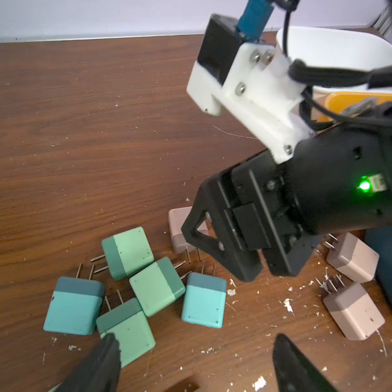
How far is the mint plug at (126,329) displaced sideways from the gripper fingers, in millimetres? No need to be exact. Tell me briefly. Looks like 61mm to the left.
So how far away from us is the mint plug at (126,329) in this picture, in millimetres? No need to be exact. Tell me briefly. The camera is 202mm from the mint plug at (126,329).
